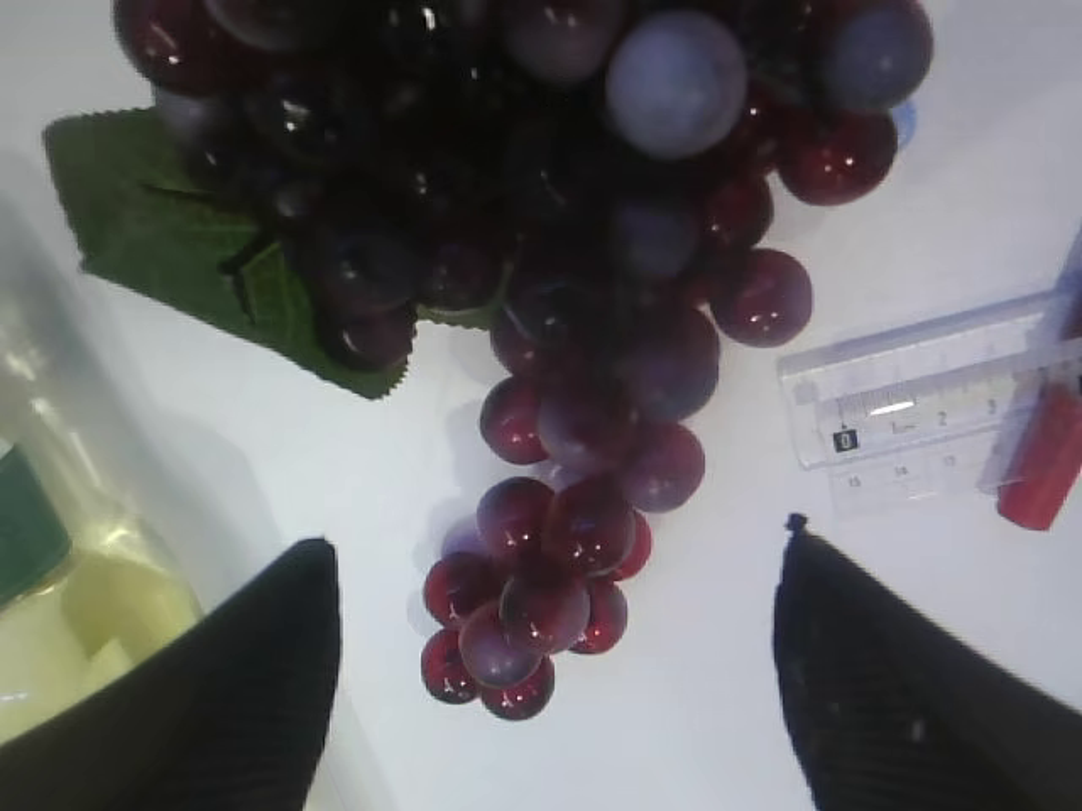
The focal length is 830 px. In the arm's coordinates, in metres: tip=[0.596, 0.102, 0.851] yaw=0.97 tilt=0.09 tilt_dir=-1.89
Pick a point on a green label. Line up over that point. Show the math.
Green label: pixel (36, 544)
Where the gripper would land: (572, 477)
Gap right in the picture ≈ -0.117 m
Gap up in the picture ≈ -0.029 m
Picture right, in the arm's axes = (cos(yaw), sin(yaw)) = (cos(0.97), sin(0.97)) = (0.565, 0.825)
Picture up, in the arm's axes = (-sin(yaw), cos(yaw)) = (-0.825, 0.565)
Move = gap right * picture right + gap up * picture up = -0.117 * (0.565, 0.825) + (-0.029) * (-0.825, 0.565) = (-0.042, -0.113) m
Goal = tip + move = (0.596, 0.102) + (-0.042, -0.113) = (0.554, -0.011) m
Distance to move = sqrt((-0.042)^2 + (-0.113)^2) = 0.121 m
Already lined up (within 0.02 m)? 0.121 >= 0.02, so no
